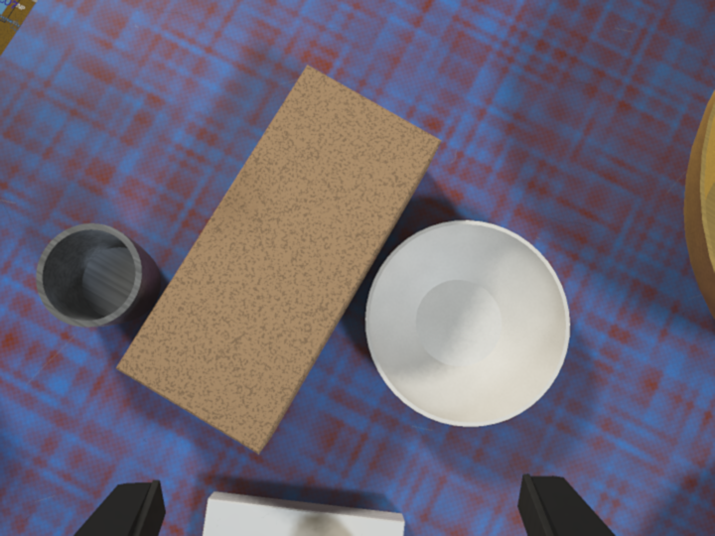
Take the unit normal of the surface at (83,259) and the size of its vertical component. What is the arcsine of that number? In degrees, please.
7
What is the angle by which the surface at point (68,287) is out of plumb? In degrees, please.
6
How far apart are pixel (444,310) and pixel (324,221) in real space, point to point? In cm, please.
7.2
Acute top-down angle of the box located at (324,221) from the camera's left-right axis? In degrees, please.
60
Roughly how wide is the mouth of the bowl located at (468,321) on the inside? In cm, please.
8.1
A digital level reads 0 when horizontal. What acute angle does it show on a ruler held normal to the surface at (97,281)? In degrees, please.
90
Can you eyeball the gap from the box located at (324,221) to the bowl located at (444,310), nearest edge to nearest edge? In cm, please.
0.4
